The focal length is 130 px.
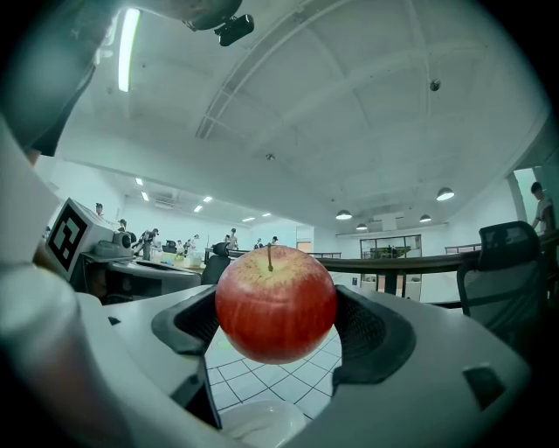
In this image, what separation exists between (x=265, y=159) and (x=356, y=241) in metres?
5.69

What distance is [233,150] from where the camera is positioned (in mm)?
2990

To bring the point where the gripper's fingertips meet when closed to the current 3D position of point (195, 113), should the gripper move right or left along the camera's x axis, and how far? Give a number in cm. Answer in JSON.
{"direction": "left", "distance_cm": 158.0}

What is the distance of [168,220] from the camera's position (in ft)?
15.21

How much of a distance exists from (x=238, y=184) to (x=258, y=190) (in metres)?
0.61

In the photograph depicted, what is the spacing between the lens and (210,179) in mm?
2716

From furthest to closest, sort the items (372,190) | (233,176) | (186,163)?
(372,190), (233,176), (186,163)

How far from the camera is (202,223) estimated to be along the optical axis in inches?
206.17

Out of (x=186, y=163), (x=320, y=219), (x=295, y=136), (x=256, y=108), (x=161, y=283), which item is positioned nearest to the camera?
(x=161, y=283)

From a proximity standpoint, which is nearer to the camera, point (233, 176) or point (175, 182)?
point (175, 182)

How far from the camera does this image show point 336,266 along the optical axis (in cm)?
70.5

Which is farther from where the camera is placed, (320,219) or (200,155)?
(320,219)

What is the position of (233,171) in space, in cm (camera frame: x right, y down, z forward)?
(-107.8, -121.4, 304.4)

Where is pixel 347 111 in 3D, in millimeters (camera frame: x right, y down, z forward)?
(1339, -2106, 1918)

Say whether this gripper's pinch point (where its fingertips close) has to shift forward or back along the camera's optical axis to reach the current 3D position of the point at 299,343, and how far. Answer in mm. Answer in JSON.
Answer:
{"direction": "back", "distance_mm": 41}

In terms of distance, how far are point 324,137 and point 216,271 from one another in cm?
331.3

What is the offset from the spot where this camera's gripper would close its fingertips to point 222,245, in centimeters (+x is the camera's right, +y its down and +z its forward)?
(-64.9, 23.5, 138.0)

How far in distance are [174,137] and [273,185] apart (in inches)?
110.06

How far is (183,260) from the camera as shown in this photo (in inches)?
77.38

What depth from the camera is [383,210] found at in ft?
15.70

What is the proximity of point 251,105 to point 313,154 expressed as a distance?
1.91 meters

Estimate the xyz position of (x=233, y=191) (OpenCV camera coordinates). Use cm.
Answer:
(-107.1, -73.6, 309.0)

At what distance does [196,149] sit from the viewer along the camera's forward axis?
2456 mm

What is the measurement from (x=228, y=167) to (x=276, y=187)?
1.50 metres

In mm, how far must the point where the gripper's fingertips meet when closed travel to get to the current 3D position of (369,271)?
712

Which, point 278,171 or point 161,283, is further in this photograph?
point 278,171

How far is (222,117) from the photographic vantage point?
2.16 meters
